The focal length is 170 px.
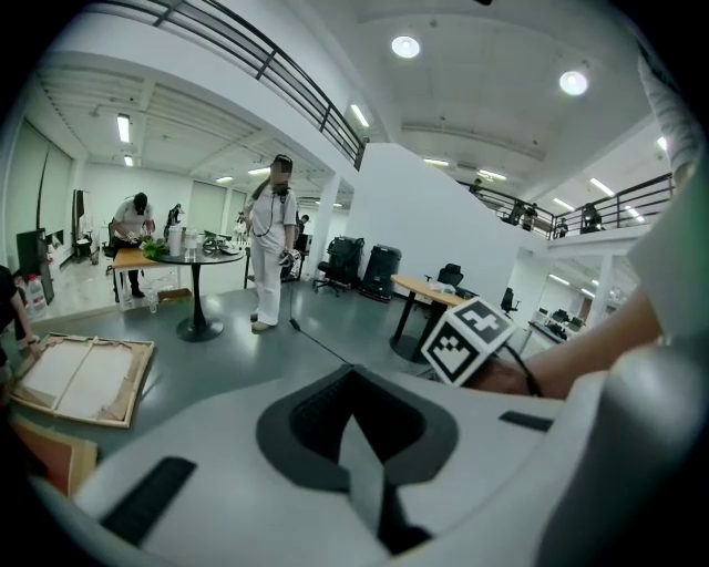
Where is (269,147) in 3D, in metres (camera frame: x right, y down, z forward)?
(-1.549, -2.453, 2.334)

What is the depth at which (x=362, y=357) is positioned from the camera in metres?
1.468

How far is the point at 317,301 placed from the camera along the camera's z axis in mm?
2446

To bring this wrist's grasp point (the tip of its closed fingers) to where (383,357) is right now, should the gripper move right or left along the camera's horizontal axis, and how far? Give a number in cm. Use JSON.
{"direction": "right", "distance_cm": 26.7}

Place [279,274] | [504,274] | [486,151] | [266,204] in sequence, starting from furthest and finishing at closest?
[486,151] → [504,274] → [279,274] → [266,204]

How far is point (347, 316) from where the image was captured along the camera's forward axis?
7.303ft

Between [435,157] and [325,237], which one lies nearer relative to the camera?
[325,237]

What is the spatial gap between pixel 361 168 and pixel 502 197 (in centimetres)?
415.0

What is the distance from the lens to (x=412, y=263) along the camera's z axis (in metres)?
3.409

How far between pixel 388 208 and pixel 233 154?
11.369 ft

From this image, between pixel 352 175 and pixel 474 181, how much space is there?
12.472 feet

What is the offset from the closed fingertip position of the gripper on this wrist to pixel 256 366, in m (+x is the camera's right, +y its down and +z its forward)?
(-0.717, 0.541, 0.914)

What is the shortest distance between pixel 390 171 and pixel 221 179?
459.0 cm

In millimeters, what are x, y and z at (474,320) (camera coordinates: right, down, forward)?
(127, 40, 154)

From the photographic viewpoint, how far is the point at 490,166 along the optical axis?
11.682ft

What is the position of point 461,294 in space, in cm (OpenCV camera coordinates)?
(110.2, 11.3, 157.1)

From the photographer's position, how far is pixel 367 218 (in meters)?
3.605

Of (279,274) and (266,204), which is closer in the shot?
(266,204)

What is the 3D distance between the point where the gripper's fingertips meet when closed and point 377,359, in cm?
153.8

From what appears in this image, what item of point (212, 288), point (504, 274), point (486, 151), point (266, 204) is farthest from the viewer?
point (486, 151)

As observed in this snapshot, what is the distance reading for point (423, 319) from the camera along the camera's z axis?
2755 mm

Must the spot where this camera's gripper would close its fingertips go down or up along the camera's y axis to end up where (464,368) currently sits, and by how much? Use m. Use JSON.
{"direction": "down", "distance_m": 0.031}

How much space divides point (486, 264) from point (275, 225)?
374.3 cm

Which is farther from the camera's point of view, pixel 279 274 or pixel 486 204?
pixel 486 204

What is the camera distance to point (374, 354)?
60.64 inches

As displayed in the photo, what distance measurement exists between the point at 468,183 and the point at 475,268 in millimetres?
2912

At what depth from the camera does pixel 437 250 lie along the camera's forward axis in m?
3.216
